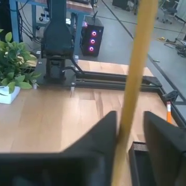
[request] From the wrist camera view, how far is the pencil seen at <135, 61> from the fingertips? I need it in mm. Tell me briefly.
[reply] Estimated at 48 millimetres.
